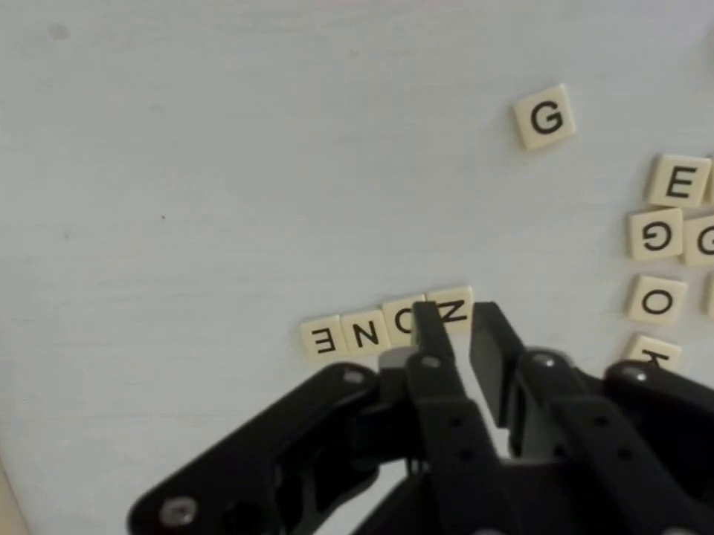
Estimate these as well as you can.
Q: distance camera the point at 133,52
Answer in centimeters.
A: 21.1 centimetres.
Q: How far from the camera would you say the point at 192,147 is (centimeters)?
A: 22.1 centimetres.
Q: How much farther into the scene does the point at 471,142 lie than the point at 428,401 (centimeters)?
A: 10.5 centimetres.
Q: How far do you reckon the point at 471,142 is from the point at 82,296 (centimeters)?
A: 18.5 centimetres.
Q: What's the 3D distance the point at 192,147 to the point at 133,52 (centimeters)?
A: 4.1 centimetres.
